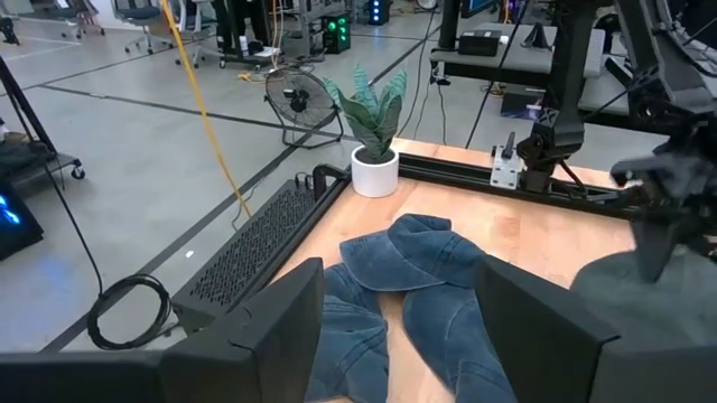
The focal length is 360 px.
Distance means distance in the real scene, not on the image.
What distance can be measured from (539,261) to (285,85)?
2.484 metres

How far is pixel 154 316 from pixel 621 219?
165.0 centimetres

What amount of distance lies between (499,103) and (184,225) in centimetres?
294.0

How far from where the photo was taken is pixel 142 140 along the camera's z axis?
294.1 cm

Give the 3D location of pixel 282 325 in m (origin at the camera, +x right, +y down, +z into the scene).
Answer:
(-0.015, 0.023, 0.070)

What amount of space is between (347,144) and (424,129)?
0.651 meters

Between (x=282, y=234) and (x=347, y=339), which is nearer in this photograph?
(x=347, y=339)

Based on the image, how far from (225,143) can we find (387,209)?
251.8cm

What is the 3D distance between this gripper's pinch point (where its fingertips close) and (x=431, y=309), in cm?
38.5

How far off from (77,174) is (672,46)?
3.114 meters

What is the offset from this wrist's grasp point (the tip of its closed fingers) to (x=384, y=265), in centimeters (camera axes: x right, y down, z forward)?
(2.2, 6.5, 39.2)

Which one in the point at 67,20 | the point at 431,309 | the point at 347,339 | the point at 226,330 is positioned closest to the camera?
the point at 226,330

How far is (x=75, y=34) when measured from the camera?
17.422 ft

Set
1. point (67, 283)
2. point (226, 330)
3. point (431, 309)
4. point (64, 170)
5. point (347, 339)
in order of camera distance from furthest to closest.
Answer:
1. point (64, 170)
2. point (67, 283)
3. point (431, 309)
4. point (347, 339)
5. point (226, 330)

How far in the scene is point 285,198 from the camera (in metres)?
1.213

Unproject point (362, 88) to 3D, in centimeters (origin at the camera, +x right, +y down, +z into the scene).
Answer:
(0.2, -20.8, 64.9)

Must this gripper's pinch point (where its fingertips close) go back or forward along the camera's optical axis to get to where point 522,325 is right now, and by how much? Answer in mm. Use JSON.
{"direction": "back", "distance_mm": 31}

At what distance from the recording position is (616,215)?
2.200 feet

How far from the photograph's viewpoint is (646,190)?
1.271 ft

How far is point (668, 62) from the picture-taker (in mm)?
442

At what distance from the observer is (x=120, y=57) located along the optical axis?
491.3cm

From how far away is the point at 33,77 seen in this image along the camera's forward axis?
13.255 feet

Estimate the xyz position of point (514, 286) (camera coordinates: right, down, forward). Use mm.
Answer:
(34, 18, 81)

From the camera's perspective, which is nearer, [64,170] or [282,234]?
[282,234]

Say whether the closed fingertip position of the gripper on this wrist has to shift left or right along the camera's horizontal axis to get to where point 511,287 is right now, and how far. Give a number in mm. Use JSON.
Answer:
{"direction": "right", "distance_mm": 24}

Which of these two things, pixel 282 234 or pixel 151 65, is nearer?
pixel 282 234

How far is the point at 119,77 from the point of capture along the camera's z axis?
432.4 cm
